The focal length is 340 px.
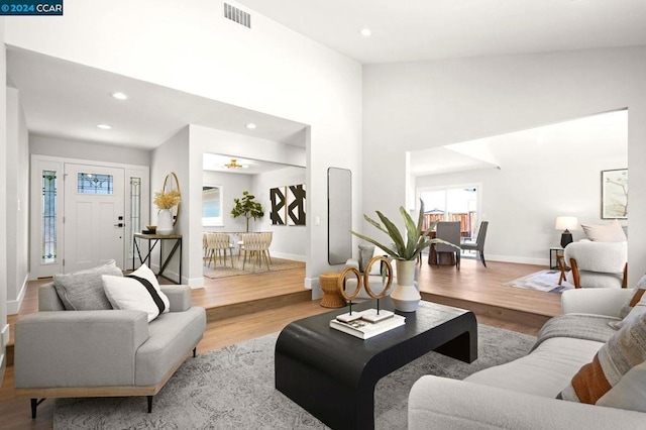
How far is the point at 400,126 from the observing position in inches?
205

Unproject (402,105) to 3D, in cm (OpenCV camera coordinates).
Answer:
(121, -167, 518)

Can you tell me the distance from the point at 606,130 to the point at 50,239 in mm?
9910

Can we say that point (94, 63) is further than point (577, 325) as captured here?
Yes

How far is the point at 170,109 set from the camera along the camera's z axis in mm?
4184

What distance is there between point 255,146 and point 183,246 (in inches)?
78.9

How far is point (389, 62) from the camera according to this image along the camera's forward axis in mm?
5223

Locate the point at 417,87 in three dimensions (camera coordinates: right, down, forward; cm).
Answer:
(139, -188, 499)

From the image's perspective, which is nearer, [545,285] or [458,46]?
[458,46]

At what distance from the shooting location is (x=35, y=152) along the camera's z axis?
552 centimetres

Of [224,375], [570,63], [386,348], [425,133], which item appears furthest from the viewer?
[425,133]

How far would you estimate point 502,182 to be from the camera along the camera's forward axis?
815cm

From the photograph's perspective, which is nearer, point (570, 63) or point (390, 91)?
point (570, 63)

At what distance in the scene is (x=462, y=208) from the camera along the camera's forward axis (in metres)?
9.06

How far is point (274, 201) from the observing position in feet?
29.0

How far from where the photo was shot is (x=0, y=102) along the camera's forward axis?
247 centimetres

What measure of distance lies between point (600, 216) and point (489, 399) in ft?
25.2

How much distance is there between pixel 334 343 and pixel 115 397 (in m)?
1.49

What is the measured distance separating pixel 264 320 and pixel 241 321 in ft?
0.85

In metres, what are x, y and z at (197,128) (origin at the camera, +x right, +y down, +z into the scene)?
(-1.85, -1.27, 4.98)

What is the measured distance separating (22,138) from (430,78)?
5.51 m

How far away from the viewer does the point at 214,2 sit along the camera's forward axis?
378cm

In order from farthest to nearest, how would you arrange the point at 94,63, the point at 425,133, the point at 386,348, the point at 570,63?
1. the point at 425,133
2. the point at 570,63
3. the point at 94,63
4. the point at 386,348
